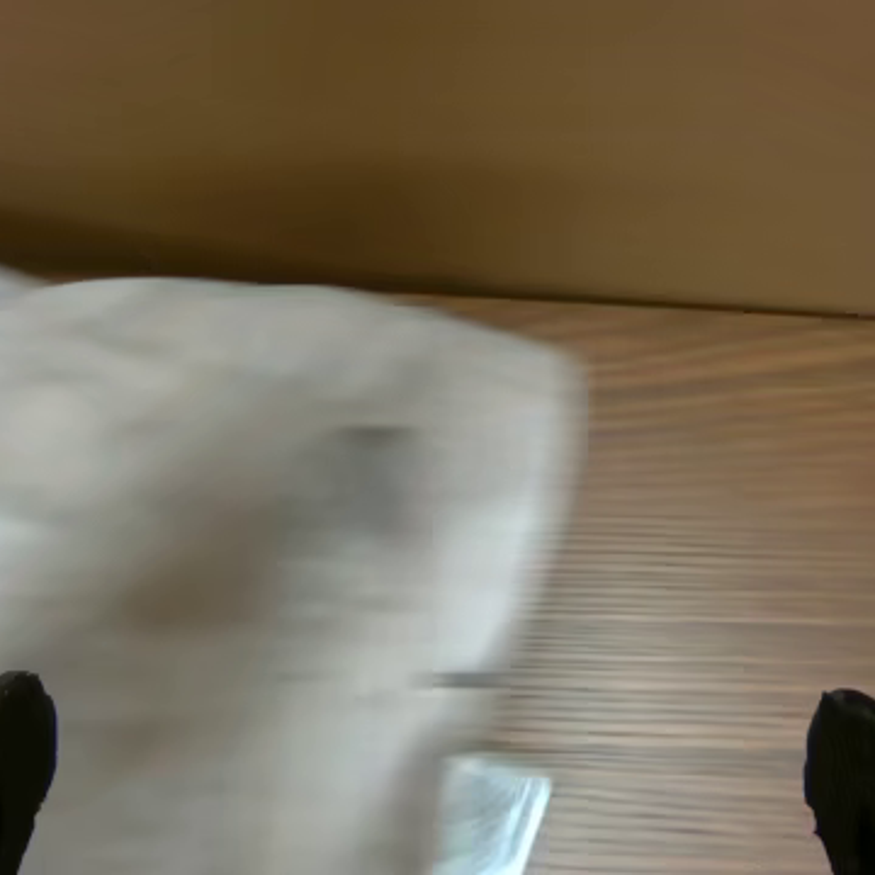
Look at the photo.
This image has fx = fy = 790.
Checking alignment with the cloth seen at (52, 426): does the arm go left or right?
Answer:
Left
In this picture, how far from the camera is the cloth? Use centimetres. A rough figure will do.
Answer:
About 18 cm
